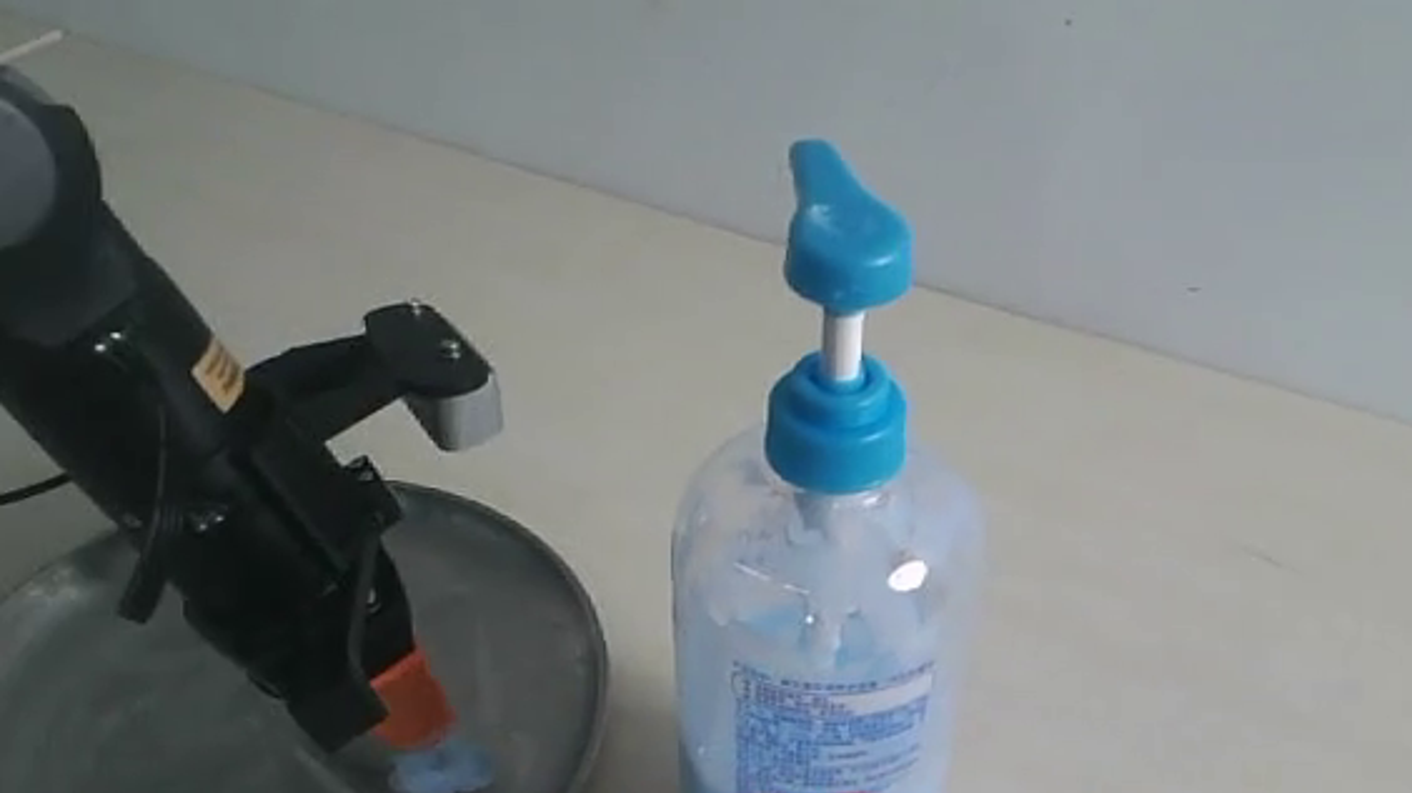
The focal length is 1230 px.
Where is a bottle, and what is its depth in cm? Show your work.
Location: (827, 539)
Edge pixels: (680, 509), (975, 498)
Apparent size = sqrt((975 - 680)**2 + (509 - 498)**2) = 295 px
Physical size ~ 8.0 cm
Depth = focal length * physical size / apparent size = 1230 * 8.0 / 295 = 33.4 cm
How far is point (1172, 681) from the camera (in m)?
0.525
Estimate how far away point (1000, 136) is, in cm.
65.1
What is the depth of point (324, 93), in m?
0.844
